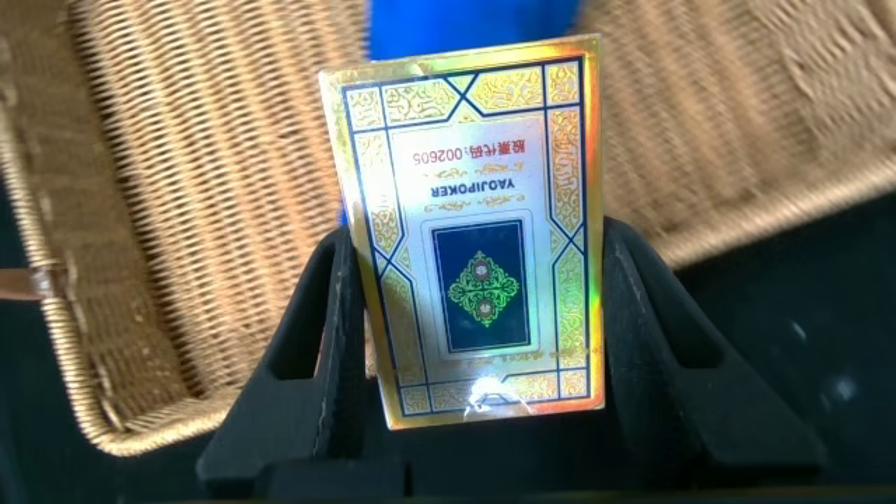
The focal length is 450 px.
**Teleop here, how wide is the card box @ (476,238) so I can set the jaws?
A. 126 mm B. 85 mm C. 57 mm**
C.

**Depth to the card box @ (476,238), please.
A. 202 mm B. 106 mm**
B.

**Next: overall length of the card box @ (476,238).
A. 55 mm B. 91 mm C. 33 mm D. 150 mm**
B.

